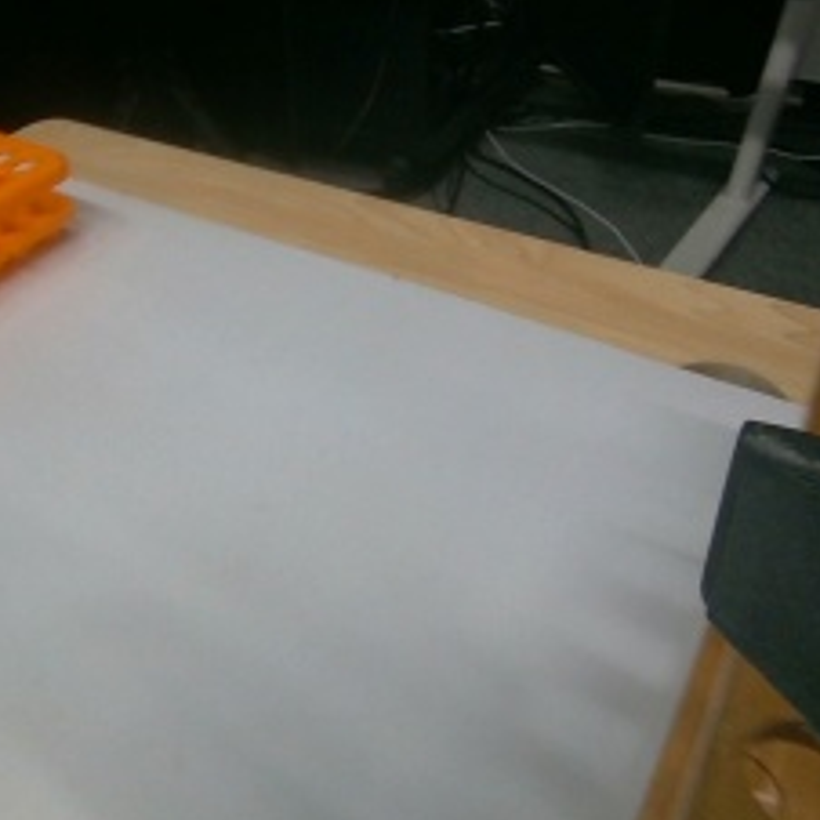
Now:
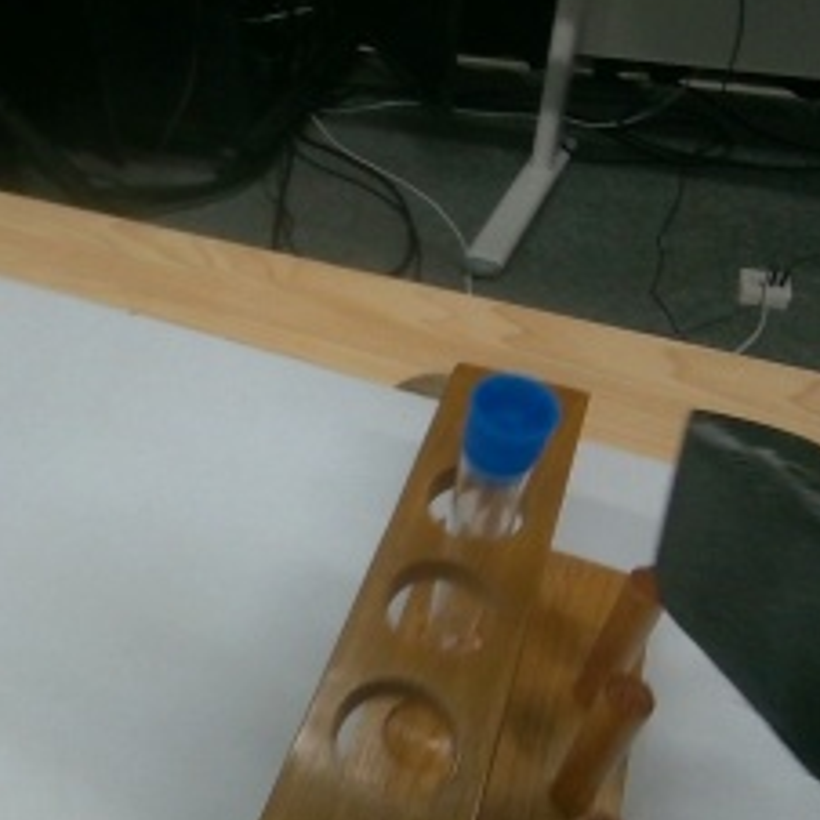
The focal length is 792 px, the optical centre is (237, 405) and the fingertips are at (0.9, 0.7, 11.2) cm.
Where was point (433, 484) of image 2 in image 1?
out of view
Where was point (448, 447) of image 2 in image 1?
out of view
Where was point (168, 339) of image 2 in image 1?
[436, 304]
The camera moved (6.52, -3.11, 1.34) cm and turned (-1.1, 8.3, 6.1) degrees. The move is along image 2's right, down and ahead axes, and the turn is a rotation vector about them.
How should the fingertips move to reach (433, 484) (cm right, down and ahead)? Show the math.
Same point in image 1: out of view, so can't triangulate
Depth ≈ 18.8 cm
Right of the camera = (x - centre x) * depth / focal length = (433 - 237) * 18.8 / 792 = 4.7 cm
Down from the camera = (y - centre y) * depth / focal length = (484 - 405) * 18.8 / 792 = 1.9 cm
Offset = (right, down, depth) - fingertips = (4.7, 1.9, 18.8) - (0.9, 0.7, 11.2) = (3.8, 1.2, 7.6) cm
Between the fingers? no
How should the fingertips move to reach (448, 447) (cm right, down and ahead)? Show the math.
Same point in image 1: out of view, so can't triangulate
Depth ≈ 19.4 cm
Right of the camera = (x - centre x) * depth / focal length = (448 - 237) * 19.4 / 792 = 5.2 cm
Down from the camera = (y - centre y) * depth / focal length = (447 - 405) * 19.4 / 792 = 1.0 cm
Offset = (right, down, depth) - fingertips = (5.2, 1.0, 19.4) - (0.9, 0.7, 11.2) = (4.3, 0.3, 8.2) cm
Between the fingers? no
